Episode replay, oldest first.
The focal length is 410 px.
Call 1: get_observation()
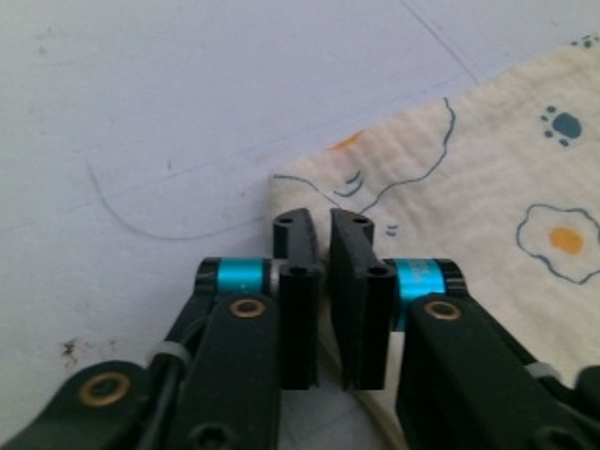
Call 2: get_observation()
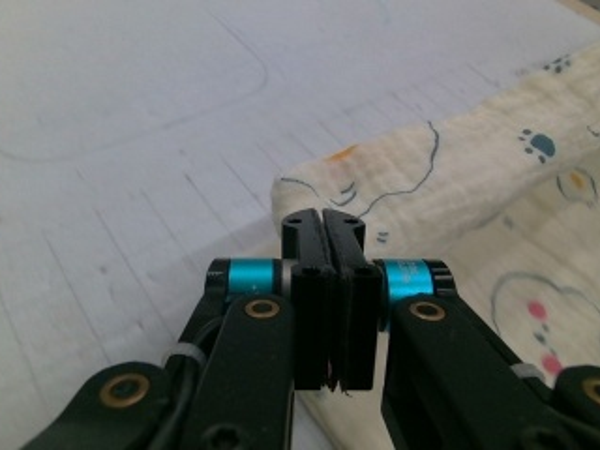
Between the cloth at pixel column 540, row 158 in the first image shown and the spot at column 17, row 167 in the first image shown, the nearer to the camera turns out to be the spot at column 17, row 167 in the first image shown.
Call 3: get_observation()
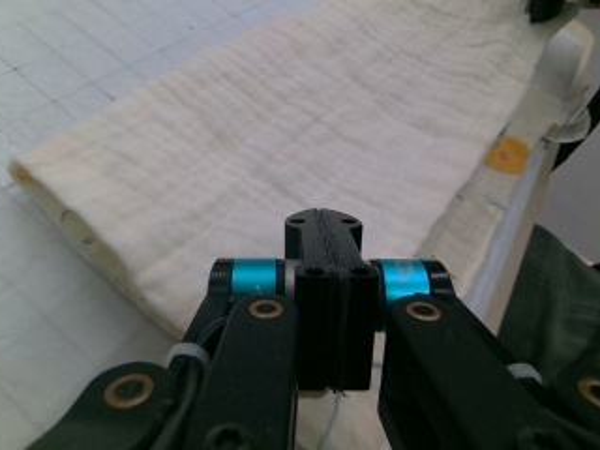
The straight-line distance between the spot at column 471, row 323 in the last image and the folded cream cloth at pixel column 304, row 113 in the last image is 15.4 centimeters.
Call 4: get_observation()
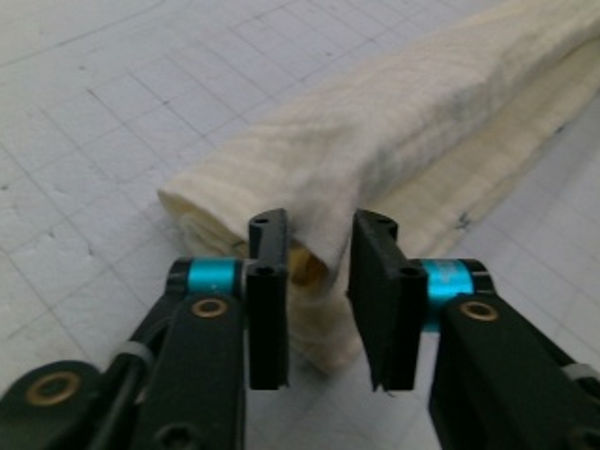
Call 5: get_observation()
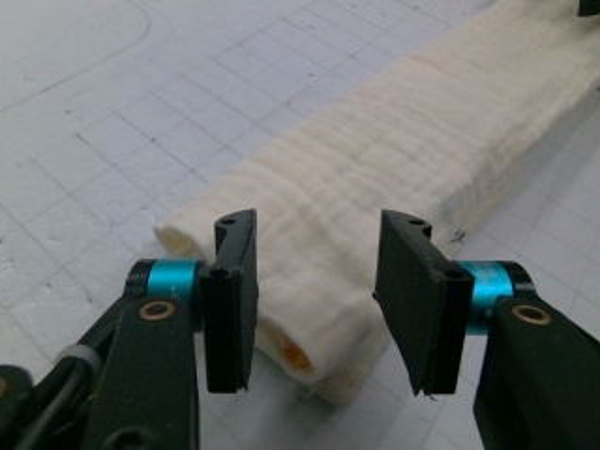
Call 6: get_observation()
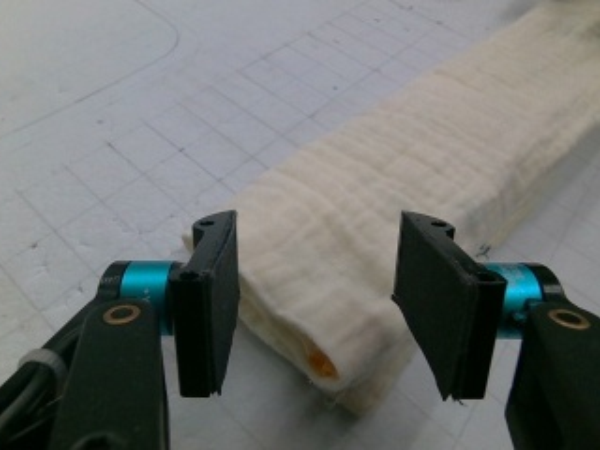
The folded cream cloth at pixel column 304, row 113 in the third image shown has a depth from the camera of 20.7 centimeters.
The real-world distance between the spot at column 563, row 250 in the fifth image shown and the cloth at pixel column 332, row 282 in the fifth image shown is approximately 11.6 centimeters.
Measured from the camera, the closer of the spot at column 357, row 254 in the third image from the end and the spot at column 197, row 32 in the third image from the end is the spot at column 357, row 254 in the third image from the end.
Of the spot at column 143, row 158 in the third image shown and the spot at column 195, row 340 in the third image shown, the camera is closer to the spot at column 195, row 340 in the third image shown.
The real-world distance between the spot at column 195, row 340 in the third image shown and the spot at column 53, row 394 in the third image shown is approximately 7.2 centimeters.
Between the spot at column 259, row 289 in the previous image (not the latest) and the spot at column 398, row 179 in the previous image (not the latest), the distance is 7.7 centimeters.
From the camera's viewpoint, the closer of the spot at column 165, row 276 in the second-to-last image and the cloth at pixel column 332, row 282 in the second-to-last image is the spot at column 165, row 276 in the second-to-last image.
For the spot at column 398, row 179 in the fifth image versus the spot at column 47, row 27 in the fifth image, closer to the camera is the spot at column 398, row 179 in the fifth image.
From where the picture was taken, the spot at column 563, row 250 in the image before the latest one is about 17.4 centimeters away.
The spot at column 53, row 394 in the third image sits 11.3 centimeters from the camera.
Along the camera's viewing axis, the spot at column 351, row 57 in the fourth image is 21.5 centimeters out.
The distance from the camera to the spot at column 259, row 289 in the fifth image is 10.7 centimeters.
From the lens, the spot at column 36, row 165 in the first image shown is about 11.9 centimeters away.
